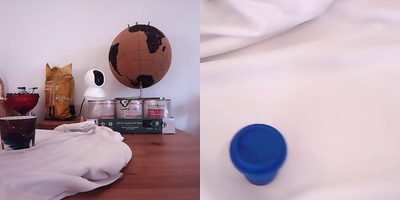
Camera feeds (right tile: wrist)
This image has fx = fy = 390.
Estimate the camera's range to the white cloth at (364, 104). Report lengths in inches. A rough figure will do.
about 13 inches
